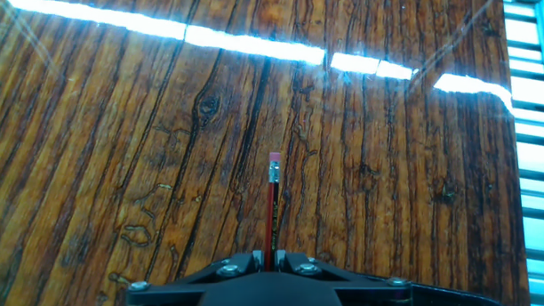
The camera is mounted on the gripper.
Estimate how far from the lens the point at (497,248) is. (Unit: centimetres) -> around 37.5 cm
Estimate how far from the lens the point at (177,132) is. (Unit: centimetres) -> around 39.3 cm
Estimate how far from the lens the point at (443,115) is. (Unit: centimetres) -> around 42.1 cm
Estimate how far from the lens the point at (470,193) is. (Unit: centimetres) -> around 39.3 cm
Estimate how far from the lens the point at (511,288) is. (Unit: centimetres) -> around 36.3 cm
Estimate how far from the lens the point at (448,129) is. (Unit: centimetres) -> around 41.6 cm
